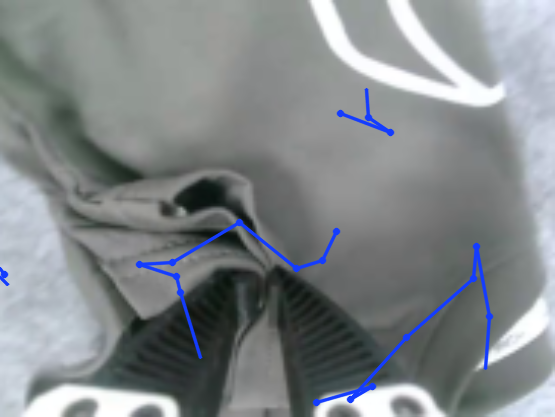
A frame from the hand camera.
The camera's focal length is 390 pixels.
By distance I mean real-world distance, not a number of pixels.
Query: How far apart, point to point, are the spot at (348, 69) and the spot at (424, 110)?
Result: I get 29 millimeters.
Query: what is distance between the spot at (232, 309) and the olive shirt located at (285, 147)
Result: Roughly 56 millimeters in a straight line.
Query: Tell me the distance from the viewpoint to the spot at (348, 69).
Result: Maybe 127 millimeters.
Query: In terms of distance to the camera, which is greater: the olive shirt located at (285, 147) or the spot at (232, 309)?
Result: The olive shirt located at (285, 147), I'd say.
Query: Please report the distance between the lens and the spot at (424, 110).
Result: It's about 130 millimeters away.
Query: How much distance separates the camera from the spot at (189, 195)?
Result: About 130 millimeters.
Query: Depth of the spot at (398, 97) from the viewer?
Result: Maybe 130 millimeters.
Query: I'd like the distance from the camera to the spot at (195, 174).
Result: Roughly 128 millimeters from the viewpoint.
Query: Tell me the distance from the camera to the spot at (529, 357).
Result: I'd estimate 138 millimeters.
